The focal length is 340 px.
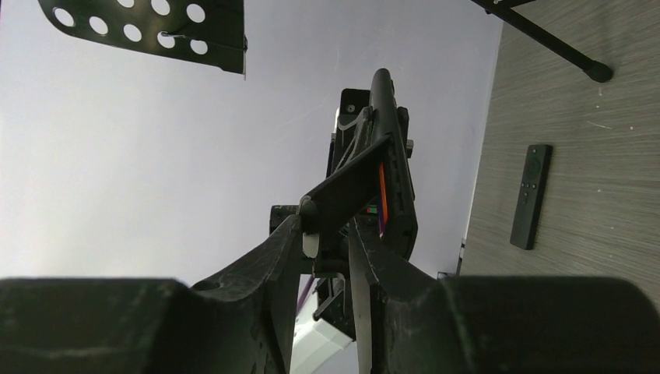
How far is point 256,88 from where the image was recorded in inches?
26.81

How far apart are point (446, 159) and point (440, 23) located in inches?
10.88

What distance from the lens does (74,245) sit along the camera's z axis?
0.700 m

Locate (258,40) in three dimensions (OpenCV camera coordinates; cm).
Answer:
(-14.6, -29.4, 67.0)

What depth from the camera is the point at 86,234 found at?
0.699m

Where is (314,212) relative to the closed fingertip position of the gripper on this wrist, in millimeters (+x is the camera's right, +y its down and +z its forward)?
(-5, -6, 4)

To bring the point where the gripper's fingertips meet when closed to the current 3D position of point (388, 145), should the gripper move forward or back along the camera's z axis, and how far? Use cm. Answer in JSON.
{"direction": "forward", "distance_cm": 2.0}

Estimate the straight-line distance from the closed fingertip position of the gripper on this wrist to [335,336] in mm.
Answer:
254

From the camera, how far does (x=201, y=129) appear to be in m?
0.686

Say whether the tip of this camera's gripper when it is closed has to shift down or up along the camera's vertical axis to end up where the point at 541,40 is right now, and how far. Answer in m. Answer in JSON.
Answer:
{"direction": "up", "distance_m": 0.185}

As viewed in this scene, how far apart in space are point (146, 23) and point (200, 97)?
0.797 feet

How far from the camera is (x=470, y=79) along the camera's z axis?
696mm

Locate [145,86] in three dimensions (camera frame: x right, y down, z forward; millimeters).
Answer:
(-374, -204, 671)

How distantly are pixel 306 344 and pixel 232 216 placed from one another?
404 millimetres

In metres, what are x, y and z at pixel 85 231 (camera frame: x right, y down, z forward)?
(-0.517, 0.089, 0.698)

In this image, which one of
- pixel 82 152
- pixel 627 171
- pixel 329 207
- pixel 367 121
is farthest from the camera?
pixel 82 152

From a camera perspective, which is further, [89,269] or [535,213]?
[89,269]

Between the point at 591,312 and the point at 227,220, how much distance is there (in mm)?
721

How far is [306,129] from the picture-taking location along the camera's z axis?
27.34 inches

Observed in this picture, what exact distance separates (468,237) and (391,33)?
434 millimetres

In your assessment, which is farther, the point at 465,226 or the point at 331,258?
the point at 465,226

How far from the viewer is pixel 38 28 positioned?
0.650m

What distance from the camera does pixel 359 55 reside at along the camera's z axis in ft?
2.240

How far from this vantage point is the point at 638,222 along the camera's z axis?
13.09 inches

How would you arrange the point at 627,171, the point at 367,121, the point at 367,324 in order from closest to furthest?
1. the point at 367,324
2. the point at 367,121
3. the point at 627,171

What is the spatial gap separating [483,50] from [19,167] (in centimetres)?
97.7

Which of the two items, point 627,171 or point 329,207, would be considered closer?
point 329,207
